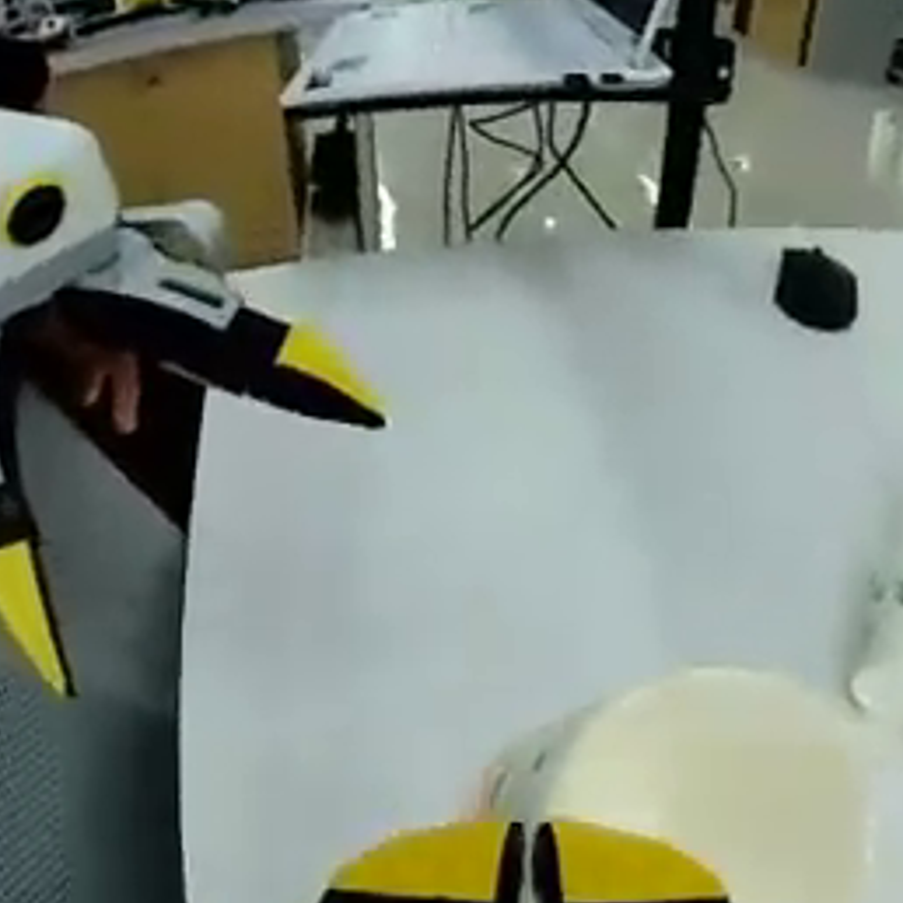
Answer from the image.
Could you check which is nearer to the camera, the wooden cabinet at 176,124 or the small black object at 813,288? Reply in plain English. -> It looks like the small black object is nearer.
